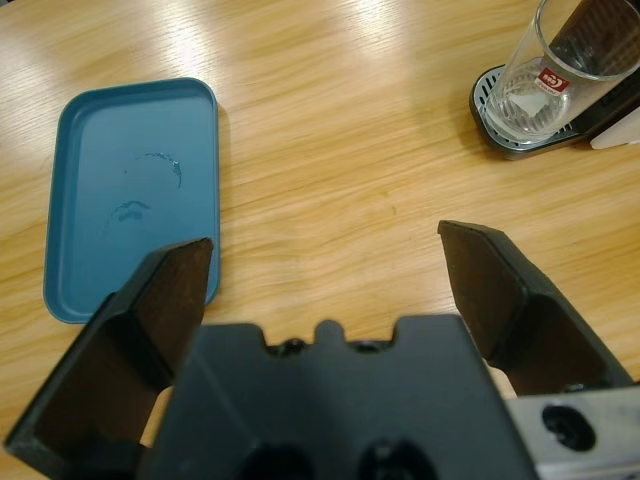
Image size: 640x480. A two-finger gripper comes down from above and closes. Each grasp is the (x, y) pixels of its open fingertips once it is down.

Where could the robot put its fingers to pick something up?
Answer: [[52, 154], [78, 154]]

